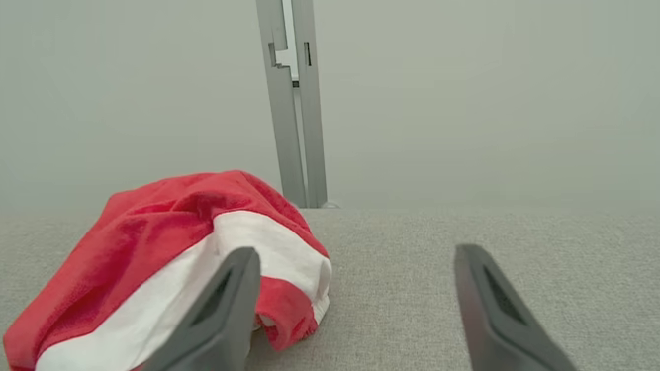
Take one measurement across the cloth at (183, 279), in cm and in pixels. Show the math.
Real size ~ 17.6 cm
Edges: (9, 364), (303, 221)
Size in the image = sqrt((303 - 9)**2 + (364 - 221)**2) = 327 px
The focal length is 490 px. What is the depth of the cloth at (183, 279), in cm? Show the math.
Distance = focal length * real size / size in the image = 490 * 17.6 / 327 = 26.4 cm
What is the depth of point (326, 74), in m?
0.737
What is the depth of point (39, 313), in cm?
26.0
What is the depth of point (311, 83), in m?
0.745
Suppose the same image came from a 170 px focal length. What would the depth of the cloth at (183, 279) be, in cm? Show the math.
Distance = focal length * real size / size in the image = 170 * 17.6 / 327 = 9.1 cm
